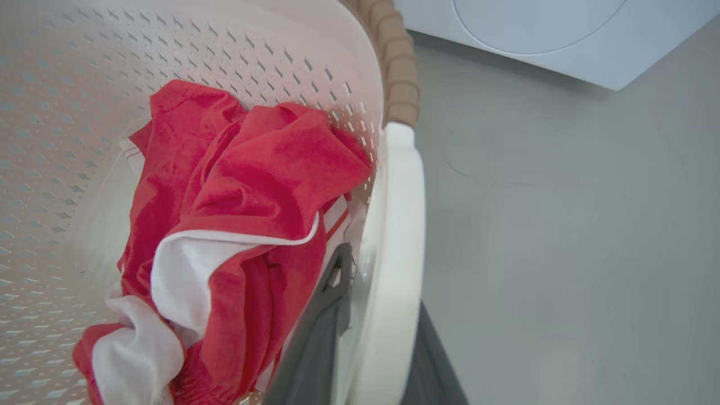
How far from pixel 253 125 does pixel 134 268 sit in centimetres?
11.0

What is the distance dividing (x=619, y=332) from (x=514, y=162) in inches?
5.89

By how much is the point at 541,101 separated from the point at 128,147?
348mm

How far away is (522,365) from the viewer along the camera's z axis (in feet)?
0.671

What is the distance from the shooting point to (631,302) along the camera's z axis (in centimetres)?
20.4

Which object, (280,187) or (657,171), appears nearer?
(280,187)

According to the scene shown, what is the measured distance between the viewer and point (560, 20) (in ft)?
0.547

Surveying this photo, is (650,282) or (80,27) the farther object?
(650,282)

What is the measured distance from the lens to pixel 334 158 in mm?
122

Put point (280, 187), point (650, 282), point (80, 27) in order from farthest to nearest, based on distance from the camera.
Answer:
1. point (650, 282)
2. point (80, 27)
3. point (280, 187)

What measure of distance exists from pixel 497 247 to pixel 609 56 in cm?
15.0

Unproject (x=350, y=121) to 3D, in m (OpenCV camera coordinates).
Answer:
(-0.004, -0.039, 0.136)

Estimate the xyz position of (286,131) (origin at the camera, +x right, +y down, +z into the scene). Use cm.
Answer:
(-3.1, -3.0, 12.0)

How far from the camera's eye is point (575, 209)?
8.66 inches

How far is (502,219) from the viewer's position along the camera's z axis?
225 mm

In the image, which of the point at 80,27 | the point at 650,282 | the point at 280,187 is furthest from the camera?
the point at 650,282

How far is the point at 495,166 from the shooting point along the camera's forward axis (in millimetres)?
233

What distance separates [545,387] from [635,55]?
235 millimetres

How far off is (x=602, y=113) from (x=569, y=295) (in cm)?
15.3

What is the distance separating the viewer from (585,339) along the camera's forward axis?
0.665ft

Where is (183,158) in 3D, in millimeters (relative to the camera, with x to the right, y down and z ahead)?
(-117, -28, 184)

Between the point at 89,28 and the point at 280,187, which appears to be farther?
the point at 89,28

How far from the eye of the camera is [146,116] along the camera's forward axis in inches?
8.49
